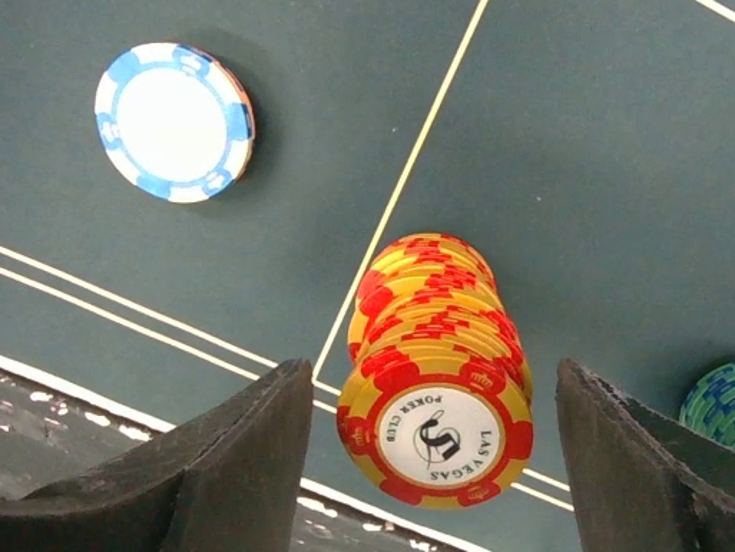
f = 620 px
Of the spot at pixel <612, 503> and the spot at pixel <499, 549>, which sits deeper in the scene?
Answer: spot at pixel <499, 549>
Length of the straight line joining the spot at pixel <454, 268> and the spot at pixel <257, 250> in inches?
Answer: 2.6
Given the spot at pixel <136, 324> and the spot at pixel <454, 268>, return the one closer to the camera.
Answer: spot at pixel <454, 268>
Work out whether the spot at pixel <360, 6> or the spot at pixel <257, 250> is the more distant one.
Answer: spot at pixel <257, 250>
